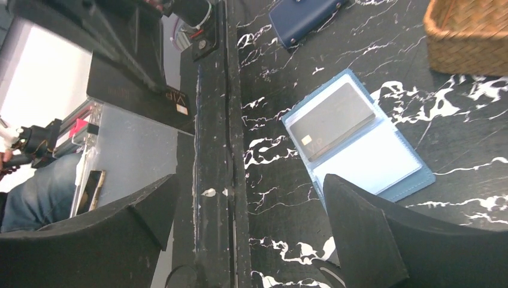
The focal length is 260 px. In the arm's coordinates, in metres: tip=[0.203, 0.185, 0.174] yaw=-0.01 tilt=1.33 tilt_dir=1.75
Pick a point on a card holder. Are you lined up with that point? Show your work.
Card holder: pixel (372, 158)
Where the gripper would land if lowered vertically: (338, 211)
Offset right in the picture ≈ 0.046 m
Offset up in the picture ≈ 0.044 m
Picture right, in the arm's axes = (cos(yaw), sin(yaw)) = (cos(-0.01), sin(-0.01)) = (1.000, -0.010)
Picture up, in the arm's axes = (-sin(yaw), cos(yaw)) = (0.010, 1.000)
Move = offset right * picture right + offset up * picture up = 0.046 * (1.000, -0.010) + 0.044 * (0.010, 1.000) = (0.046, 0.044) m
Target = tip + move = (0.203, 0.185) + (0.046, 0.044) = (0.249, 0.229) m
Length of the move = sqrt(0.046^2 + 0.044^2) = 0.064 m
Lined up (within 0.02 m)? 0.064 >= 0.02, so no
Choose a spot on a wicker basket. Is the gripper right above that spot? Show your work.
Wicker basket: pixel (464, 23)
Where the gripper would land if lowered vertically: (338, 211)
Offset right in the picture ≈ 0.149 m
Offset up in the picture ≈ 0.161 m
Picture right, in the arm's axes = (cos(yaw), sin(yaw)) = (cos(-0.01), sin(-0.01)) = (1.000, -0.010)
Picture up, in the arm's axes = (-sin(yaw), cos(yaw)) = (0.010, 1.000)
Move = offset right * picture right + offset up * picture up = 0.149 * (1.000, -0.010) + 0.161 * (0.010, 1.000) = (0.151, 0.160) m
Target = tip + move = (0.203, 0.185) + (0.151, 0.160) = (0.354, 0.345) m
Length of the move = sqrt(0.151^2 + 0.160^2) = 0.220 m
Lined up (within 0.02 m)? 0.220 >= 0.02, so no
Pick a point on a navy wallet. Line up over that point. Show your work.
Navy wallet: pixel (297, 15)
Where the gripper would land if lowered vertically: (338, 211)
Offset right in the picture ≈ -0.014 m
Offset up in the picture ≈ 0.270 m
Picture right, in the arm's axes = (cos(yaw), sin(yaw)) = (cos(-0.01), sin(-0.01)) = (1.000, -0.010)
Picture up, in the arm's axes = (-sin(yaw), cos(yaw)) = (0.010, 1.000)
Move = offset right * picture right + offset up * picture up = -0.014 * (1.000, -0.010) + 0.270 * (0.010, 1.000) = (-0.011, 0.270) m
Target = tip + move = (0.203, 0.185) + (-0.011, 0.270) = (0.192, 0.455) m
Length of the move = sqrt((-0.011)^2 + 0.270^2) = 0.270 m
Lined up before moving (within 0.02 m)? 0.270 >= 0.02, so no
